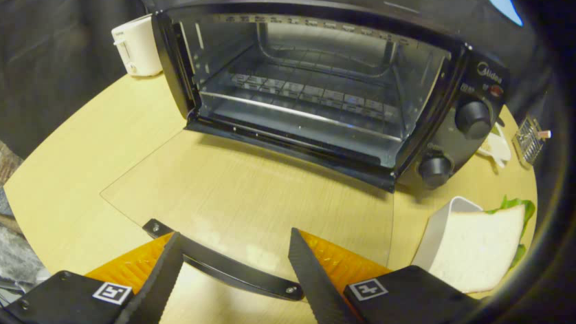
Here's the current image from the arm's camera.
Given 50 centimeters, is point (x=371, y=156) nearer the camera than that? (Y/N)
Y.
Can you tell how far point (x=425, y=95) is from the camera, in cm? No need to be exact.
16 centimeters.
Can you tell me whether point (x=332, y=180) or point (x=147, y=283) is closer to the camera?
Point (x=147, y=283).
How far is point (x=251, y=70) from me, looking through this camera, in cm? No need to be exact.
36 centimeters.
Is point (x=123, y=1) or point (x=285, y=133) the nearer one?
Point (x=285, y=133).
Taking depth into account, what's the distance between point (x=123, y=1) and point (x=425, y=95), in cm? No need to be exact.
97 centimeters.
